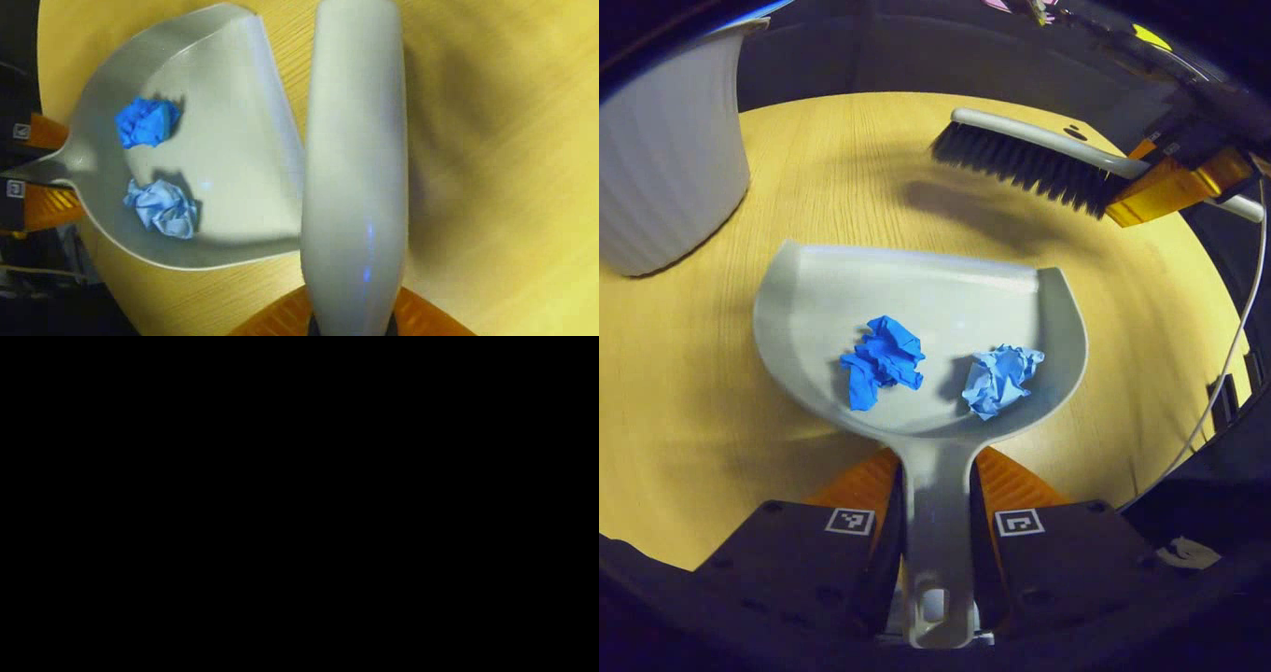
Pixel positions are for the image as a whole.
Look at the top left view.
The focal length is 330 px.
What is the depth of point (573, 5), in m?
0.166
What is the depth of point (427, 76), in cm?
18.0
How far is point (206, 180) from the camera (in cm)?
20.4
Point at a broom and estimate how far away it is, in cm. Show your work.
Pixel: (355, 161)
Edges: (301, 252), (405, 254)
Apparent span = √((405 - 301)² + (254 - 252)²) = 104 px
True span ≈ 3.0 cm
Distance from the camera = focal length · true span / apparent span = 330 · 3.0 / 104 = 9.5 cm
